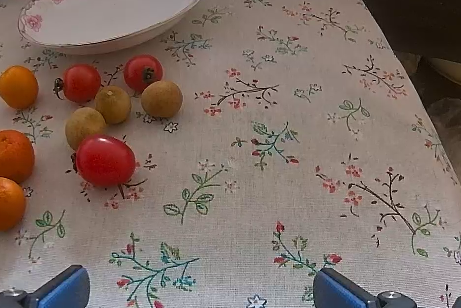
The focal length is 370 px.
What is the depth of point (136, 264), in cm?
18.6
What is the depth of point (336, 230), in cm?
18.9
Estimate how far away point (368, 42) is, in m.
0.29
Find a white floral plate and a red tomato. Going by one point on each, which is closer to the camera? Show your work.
White floral plate: pixel (108, 7), depth ≈ 33.8 cm
Red tomato: pixel (105, 160), depth ≈ 20.1 cm
Comparison: 20.1 < 33.8
Answer: red tomato
